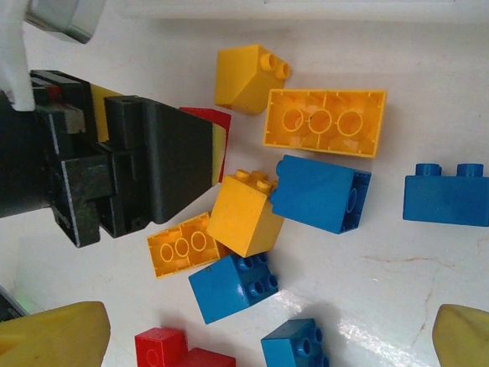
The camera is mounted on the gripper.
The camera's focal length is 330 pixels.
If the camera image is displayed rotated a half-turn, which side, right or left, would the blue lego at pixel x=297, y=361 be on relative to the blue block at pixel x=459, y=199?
right
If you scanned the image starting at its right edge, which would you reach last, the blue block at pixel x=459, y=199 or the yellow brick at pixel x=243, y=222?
the yellow brick
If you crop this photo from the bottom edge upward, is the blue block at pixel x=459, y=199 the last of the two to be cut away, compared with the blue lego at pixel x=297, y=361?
yes
